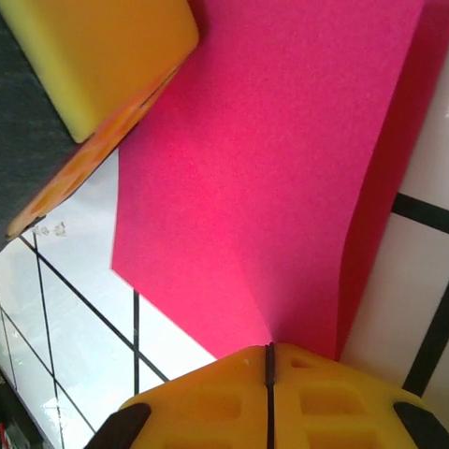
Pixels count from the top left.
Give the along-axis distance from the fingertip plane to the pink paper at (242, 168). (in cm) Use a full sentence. Along the tool axis, the pink paper at (242, 168) sits beyond the tool tip by 1.8 centimeters.
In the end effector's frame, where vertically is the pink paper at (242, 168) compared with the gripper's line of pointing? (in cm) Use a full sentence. According to the wrist camera, the pink paper at (242, 168) sits relative to the claw's center line at 4.5 centimeters up.
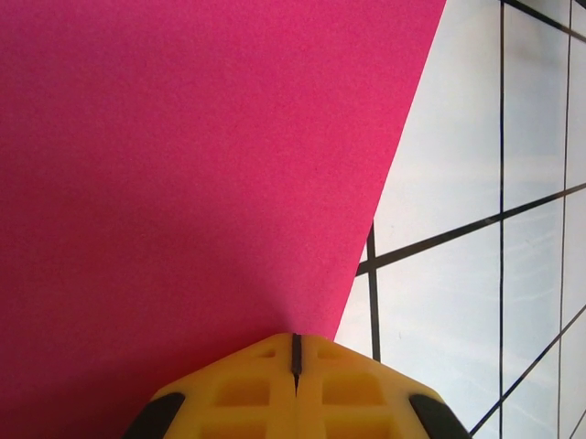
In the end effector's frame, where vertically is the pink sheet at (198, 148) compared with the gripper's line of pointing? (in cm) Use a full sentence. According to the wrist camera, the pink sheet at (198, 148) sits relative to the claw's center line at 5.3 centimeters up.
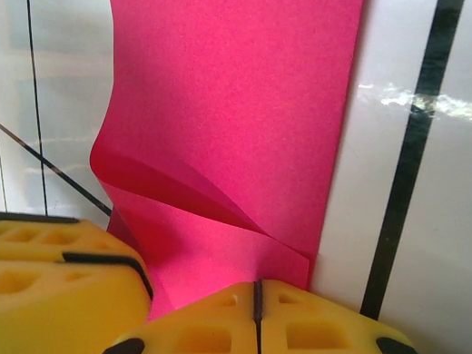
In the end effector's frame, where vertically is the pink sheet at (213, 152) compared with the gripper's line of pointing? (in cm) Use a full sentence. According to the wrist camera, the pink sheet at (213, 152) sits relative to the claw's center line at 3.3 centimeters up.
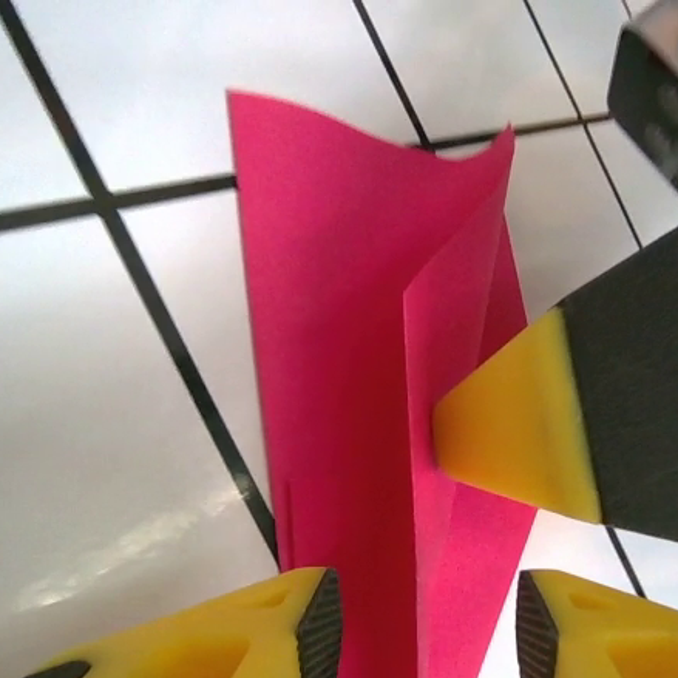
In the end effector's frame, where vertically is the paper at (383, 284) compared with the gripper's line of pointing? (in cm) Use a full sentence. According to the wrist camera, the paper at (383, 284) sits relative to the claw's center line at 2.2 centimeters up.
